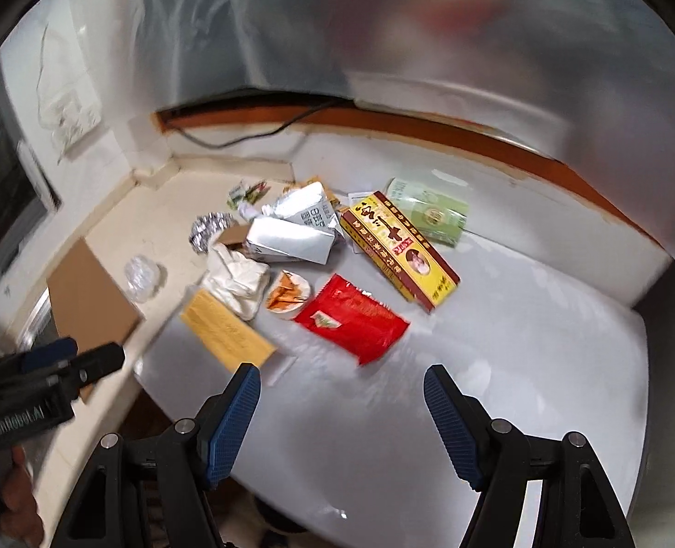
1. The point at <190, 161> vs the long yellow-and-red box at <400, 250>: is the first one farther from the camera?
yes
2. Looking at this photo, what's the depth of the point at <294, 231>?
~31.9 centimeters
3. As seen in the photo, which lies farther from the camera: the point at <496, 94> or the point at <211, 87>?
the point at <211, 87>
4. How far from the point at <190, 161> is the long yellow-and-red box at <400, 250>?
~61.9 centimeters
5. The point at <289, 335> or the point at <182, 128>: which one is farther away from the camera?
the point at <182, 128>
